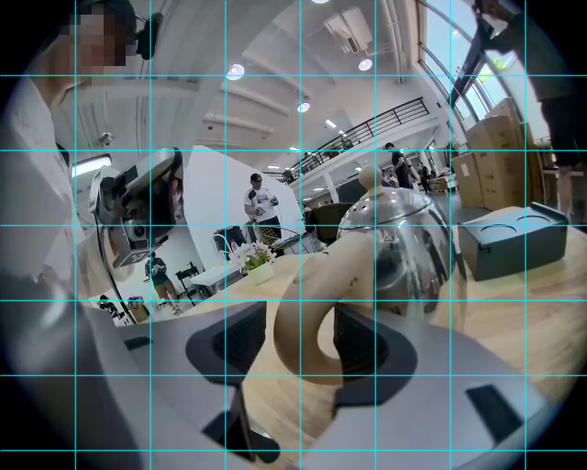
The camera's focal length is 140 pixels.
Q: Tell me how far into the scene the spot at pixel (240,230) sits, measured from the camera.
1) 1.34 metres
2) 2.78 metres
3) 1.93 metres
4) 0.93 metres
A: 2) 2.78 metres
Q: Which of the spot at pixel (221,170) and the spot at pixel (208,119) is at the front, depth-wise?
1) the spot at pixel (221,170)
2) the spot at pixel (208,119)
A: 1) the spot at pixel (221,170)
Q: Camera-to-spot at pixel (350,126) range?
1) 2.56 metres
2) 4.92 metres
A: 2) 4.92 metres
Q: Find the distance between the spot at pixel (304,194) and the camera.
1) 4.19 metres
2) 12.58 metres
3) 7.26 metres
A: 3) 7.26 metres
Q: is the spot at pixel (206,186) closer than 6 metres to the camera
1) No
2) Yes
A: 2) Yes
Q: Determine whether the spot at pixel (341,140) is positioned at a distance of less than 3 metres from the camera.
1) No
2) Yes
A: 1) No
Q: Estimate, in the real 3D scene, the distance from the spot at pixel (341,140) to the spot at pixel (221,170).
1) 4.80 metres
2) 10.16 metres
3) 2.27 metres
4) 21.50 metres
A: 1) 4.80 metres
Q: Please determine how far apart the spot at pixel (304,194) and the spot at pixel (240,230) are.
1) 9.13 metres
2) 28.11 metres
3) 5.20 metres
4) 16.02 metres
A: 3) 5.20 metres
